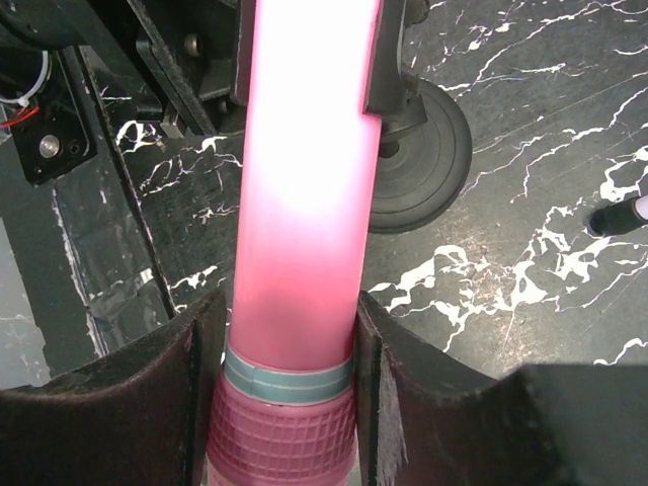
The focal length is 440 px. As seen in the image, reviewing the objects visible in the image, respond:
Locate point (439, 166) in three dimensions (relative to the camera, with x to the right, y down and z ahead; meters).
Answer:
(0.079, -0.052, 0.303)

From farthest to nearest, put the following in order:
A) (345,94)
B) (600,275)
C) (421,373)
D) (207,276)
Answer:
(207,276) > (600,275) > (345,94) > (421,373)

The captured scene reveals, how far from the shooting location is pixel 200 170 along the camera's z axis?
1.129 ft

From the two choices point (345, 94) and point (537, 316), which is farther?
point (537, 316)

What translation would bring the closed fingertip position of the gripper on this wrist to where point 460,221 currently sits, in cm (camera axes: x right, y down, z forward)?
(10.5, -3.4, 15.3)

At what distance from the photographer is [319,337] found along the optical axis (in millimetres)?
109

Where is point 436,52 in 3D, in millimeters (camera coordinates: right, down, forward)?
(80, -136, 315)

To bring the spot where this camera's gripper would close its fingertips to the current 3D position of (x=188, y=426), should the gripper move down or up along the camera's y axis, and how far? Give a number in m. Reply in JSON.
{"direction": "down", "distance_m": 0.021}

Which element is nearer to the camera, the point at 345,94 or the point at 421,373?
the point at 421,373

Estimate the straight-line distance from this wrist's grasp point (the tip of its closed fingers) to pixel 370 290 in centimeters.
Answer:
16.9

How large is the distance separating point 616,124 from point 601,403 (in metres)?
0.319

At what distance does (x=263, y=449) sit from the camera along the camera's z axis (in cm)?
10.8

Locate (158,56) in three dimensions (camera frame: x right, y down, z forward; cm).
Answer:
(-4.9, -5.5, 12.8)

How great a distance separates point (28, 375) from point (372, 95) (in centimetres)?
39.7

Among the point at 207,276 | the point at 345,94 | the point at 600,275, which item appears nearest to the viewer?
the point at 345,94

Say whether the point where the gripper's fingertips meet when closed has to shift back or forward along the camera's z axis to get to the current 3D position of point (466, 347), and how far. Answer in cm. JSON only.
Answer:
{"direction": "forward", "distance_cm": 14.6}

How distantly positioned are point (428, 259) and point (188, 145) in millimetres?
206

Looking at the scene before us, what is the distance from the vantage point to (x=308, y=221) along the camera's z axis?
0.338 feet

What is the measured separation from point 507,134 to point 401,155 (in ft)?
0.236

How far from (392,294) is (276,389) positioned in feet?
0.682

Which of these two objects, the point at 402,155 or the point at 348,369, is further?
the point at 402,155

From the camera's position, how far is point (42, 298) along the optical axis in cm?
36.4

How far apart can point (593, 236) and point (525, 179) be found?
0.055 m

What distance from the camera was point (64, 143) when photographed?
1.206 ft

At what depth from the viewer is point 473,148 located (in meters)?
0.305

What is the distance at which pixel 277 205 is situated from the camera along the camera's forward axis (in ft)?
0.339

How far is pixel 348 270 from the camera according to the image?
11.0 cm
